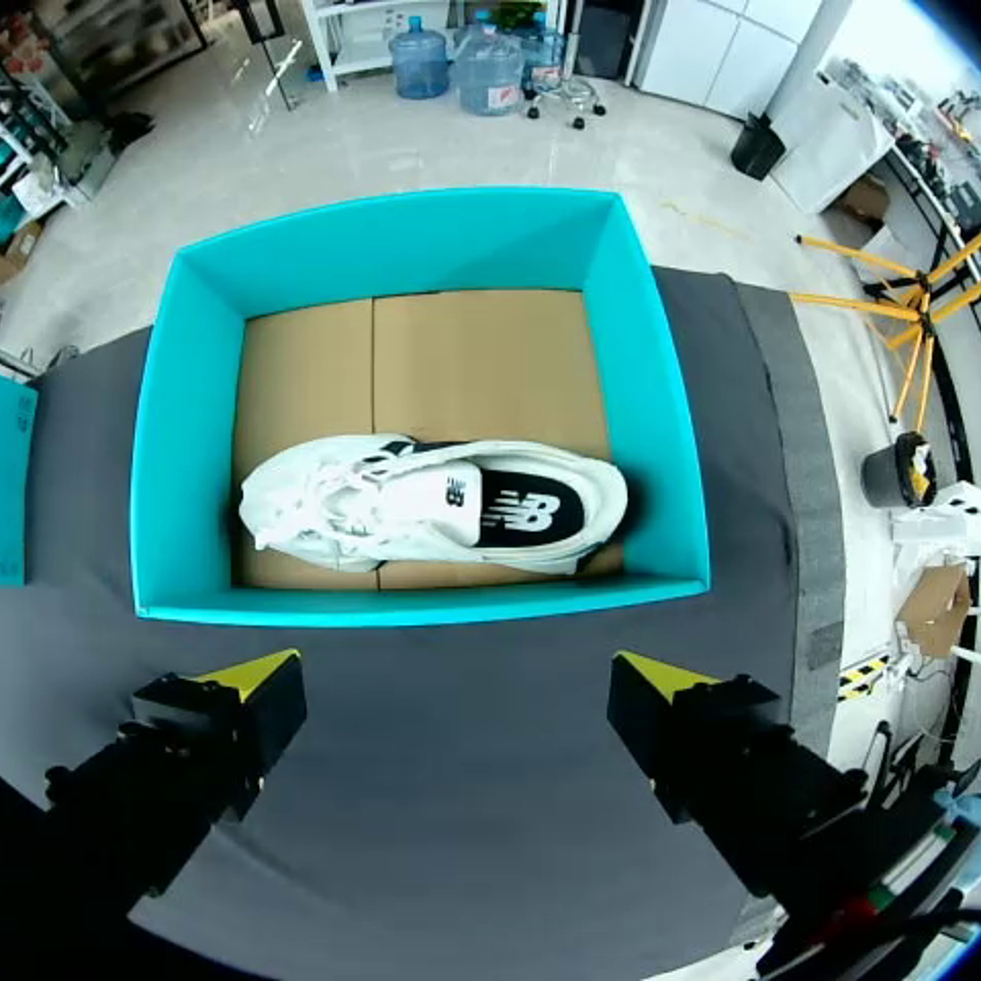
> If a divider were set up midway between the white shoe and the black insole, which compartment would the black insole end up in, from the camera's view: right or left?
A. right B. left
A
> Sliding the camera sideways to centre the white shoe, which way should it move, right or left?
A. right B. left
B
